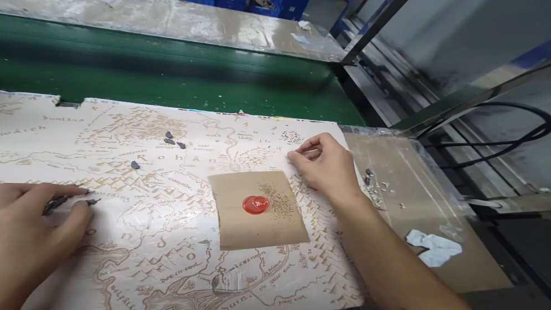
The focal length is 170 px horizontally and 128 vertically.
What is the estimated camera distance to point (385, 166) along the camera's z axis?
1.518ft

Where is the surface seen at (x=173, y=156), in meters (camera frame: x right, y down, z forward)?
(-0.177, 0.002, 0.270)

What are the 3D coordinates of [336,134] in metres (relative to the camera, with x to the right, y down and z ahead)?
(0.131, -0.059, 0.469)

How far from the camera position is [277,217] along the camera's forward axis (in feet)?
0.890

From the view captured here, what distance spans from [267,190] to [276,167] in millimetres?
66

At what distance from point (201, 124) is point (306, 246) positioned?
1.117ft

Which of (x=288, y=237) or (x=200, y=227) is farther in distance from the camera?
(x=288, y=237)

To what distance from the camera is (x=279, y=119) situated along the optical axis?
16.82 inches

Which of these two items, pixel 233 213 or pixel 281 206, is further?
pixel 281 206

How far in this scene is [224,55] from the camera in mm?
549

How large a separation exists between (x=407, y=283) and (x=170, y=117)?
0.465m

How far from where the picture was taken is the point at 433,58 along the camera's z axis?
70.4 cm

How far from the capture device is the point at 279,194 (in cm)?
29.8

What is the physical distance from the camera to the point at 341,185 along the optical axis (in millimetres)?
271

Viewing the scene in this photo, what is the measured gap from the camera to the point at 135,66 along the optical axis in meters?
0.379

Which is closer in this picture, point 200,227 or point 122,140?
point 200,227

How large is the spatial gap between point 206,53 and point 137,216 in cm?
60.3

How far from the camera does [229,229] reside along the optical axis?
0.229 meters

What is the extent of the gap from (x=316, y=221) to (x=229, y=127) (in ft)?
0.920

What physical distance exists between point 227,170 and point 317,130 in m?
0.257

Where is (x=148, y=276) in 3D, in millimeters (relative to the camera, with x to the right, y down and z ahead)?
(-152, 200, 156)
